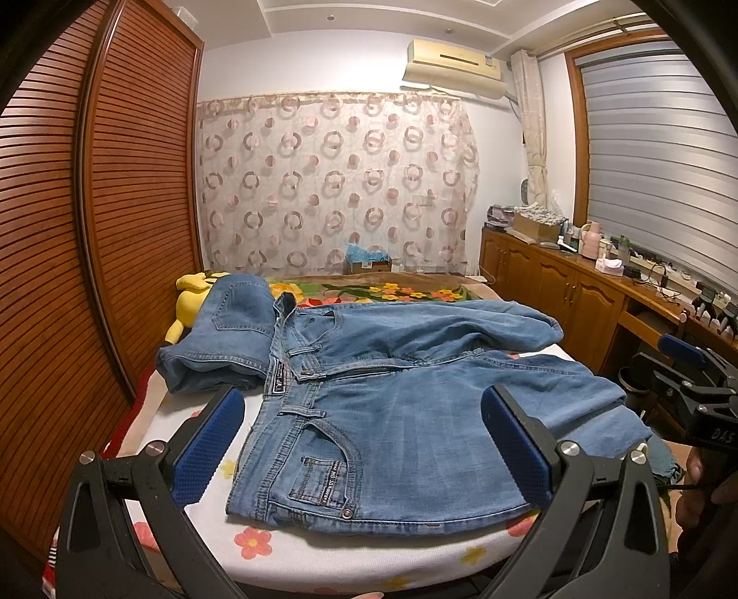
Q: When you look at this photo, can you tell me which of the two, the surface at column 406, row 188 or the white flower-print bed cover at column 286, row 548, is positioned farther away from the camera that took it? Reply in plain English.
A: Looks like the surface at column 406, row 188.
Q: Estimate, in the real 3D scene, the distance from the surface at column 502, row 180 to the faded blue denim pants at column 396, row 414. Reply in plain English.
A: It comes to 2.40 meters.
